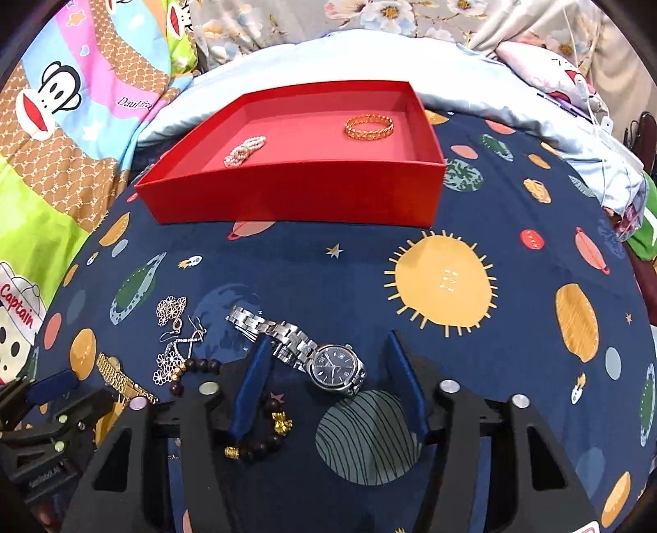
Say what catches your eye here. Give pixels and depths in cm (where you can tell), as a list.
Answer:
- silver watch [304,352]: 12.0 cm
- cloth [444,283]: 13.6 cm
- red box [295,193]: 15.2 cm
- gold bangle [368,125]
- pale pillow [295,53]

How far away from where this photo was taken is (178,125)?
327 millimetres

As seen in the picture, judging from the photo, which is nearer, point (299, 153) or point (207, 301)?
point (207, 301)

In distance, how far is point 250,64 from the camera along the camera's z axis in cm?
57.3

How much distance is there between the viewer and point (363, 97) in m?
0.28

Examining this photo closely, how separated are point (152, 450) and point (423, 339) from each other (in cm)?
12.4

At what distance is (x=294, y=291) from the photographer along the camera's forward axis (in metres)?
0.14

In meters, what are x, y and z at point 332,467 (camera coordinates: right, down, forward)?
(0.001, 0.086, 0.091)

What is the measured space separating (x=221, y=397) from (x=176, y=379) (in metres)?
0.07

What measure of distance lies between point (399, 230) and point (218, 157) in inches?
9.23

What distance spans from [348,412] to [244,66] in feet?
3.04

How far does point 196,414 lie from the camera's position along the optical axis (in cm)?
6.0

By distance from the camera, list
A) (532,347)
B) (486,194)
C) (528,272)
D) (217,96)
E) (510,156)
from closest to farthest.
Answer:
(532,347) → (528,272) → (486,194) → (510,156) → (217,96)

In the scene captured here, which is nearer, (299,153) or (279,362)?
(279,362)

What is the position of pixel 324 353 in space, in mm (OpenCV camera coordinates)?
(-3, 37, 119)

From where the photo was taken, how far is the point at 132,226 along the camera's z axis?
8.46 inches

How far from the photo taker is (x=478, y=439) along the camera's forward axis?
0.164 feet

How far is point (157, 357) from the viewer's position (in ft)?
0.42
